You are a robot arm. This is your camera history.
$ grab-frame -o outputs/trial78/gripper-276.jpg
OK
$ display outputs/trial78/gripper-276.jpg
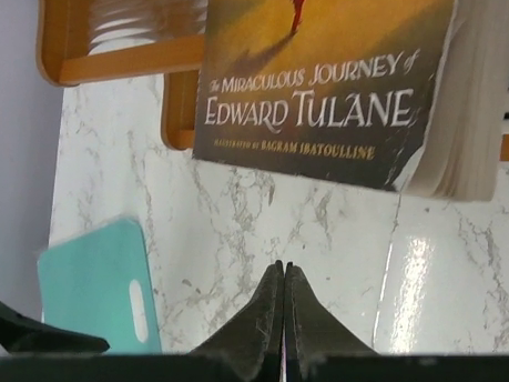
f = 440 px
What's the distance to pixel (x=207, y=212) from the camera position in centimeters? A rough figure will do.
50
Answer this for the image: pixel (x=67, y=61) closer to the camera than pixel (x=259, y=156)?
no
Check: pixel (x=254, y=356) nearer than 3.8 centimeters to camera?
no
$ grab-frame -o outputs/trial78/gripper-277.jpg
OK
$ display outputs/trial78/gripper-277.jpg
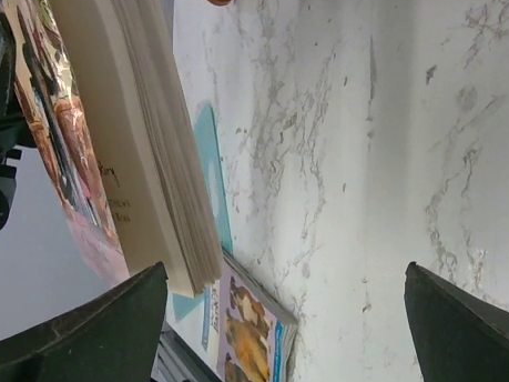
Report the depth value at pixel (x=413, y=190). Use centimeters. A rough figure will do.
25
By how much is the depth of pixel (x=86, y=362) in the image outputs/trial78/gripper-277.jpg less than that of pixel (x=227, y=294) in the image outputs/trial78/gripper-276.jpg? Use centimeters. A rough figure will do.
39
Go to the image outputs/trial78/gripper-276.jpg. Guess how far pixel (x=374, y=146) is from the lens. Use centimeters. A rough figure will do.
11
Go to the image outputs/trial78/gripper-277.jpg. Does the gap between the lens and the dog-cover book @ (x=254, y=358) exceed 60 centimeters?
no
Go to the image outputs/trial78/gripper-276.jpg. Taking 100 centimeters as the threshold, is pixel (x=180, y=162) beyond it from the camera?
no
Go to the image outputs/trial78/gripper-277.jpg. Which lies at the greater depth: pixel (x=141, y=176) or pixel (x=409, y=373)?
pixel (x=409, y=373)
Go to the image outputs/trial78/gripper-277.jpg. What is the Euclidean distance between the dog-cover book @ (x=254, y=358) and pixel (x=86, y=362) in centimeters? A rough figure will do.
36
